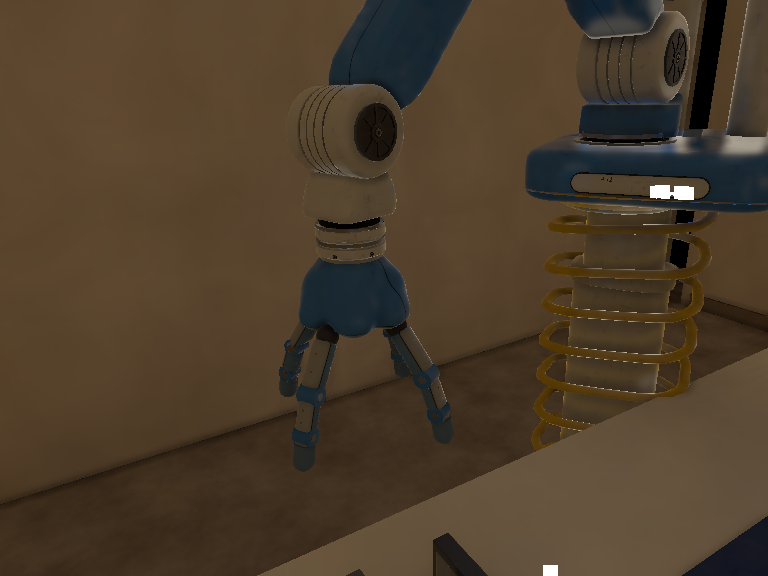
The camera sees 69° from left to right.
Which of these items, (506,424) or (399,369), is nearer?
(399,369)

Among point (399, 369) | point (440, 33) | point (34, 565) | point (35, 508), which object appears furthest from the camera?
point (35, 508)

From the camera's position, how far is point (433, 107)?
225.3cm

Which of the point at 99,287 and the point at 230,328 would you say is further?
the point at 230,328

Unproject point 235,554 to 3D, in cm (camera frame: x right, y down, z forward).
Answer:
(-42.9, 77.0, 161.5)

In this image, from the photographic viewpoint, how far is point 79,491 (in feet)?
6.224

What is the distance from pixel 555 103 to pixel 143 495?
232.3cm

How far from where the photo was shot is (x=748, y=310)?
2955mm

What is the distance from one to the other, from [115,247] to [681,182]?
1.669 meters

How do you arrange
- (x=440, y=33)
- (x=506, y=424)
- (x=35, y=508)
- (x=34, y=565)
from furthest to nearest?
(x=506, y=424) > (x=35, y=508) > (x=34, y=565) > (x=440, y=33)

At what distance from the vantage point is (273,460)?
202.0 centimetres

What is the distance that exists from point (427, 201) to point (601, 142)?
161.8cm

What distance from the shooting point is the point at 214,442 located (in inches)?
84.13

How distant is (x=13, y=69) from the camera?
1549 mm

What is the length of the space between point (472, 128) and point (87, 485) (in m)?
2.000

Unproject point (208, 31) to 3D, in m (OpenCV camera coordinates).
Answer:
(-0.555, -0.811, 1.767)

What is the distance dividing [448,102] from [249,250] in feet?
3.301

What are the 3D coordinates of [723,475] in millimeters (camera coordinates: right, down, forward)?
(464, 256, 764)

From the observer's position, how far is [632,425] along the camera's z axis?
2.891ft

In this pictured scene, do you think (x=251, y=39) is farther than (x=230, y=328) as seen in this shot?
No

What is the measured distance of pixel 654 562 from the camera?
0.631m

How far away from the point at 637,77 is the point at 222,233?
1539mm

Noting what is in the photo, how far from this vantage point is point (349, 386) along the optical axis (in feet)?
7.971
